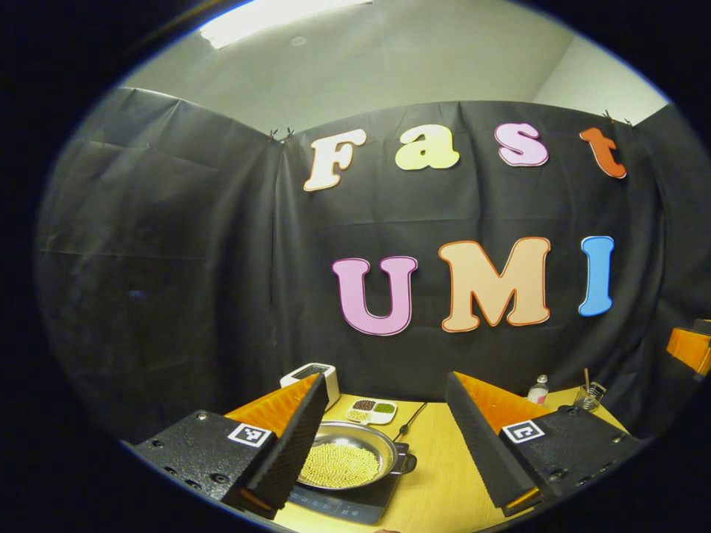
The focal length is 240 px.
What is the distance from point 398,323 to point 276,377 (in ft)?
2.135

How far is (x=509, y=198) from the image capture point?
0.551 m

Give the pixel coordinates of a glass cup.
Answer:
[589, 396]

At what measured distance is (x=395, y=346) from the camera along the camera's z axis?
733 millimetres

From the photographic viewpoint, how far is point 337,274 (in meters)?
0.842

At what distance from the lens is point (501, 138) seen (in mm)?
545

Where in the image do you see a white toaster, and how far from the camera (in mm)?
(332, 386), 733 mm

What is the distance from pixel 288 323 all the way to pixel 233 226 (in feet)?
1.642

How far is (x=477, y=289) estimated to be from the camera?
595mm

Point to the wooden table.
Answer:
[444, 480]

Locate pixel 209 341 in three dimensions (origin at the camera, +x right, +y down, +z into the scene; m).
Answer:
(-0.566, 0.315, 0.739)

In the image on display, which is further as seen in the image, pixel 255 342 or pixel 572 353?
pixel 255 342

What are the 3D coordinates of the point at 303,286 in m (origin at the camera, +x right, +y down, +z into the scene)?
(-0.206, 0.089, 0.912)

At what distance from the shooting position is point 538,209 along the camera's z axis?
0.508m

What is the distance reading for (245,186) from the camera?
895mm

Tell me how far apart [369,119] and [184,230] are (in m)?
0.854

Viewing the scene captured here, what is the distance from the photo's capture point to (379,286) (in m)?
0.758

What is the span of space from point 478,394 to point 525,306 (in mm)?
602

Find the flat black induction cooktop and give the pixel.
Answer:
(361,503)

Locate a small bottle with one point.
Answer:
(538, 390)

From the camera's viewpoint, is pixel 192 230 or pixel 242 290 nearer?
pixel 192 230

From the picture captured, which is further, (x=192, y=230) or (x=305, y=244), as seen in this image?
(x=305, y=244)

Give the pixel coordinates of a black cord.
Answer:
(404, 428)
